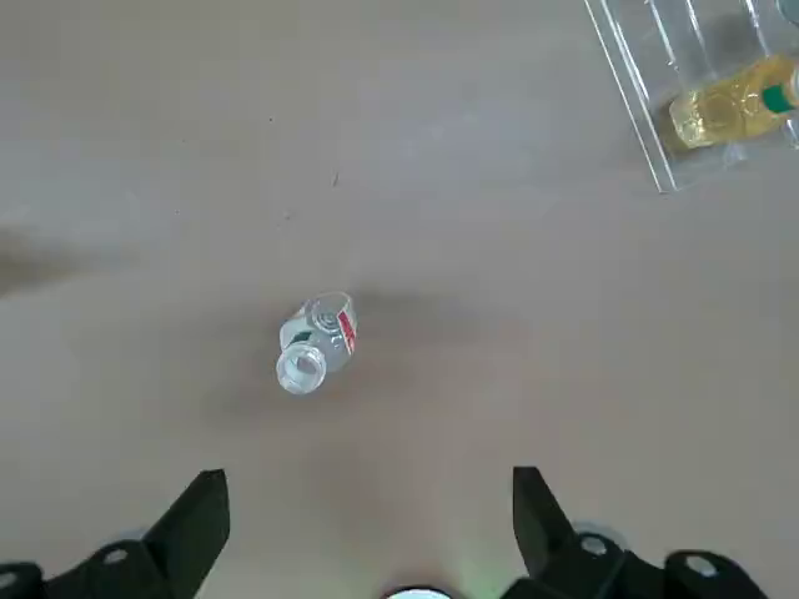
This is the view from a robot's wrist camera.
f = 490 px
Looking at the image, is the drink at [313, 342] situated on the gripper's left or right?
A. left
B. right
A
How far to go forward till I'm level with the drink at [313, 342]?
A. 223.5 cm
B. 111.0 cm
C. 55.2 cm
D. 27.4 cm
D
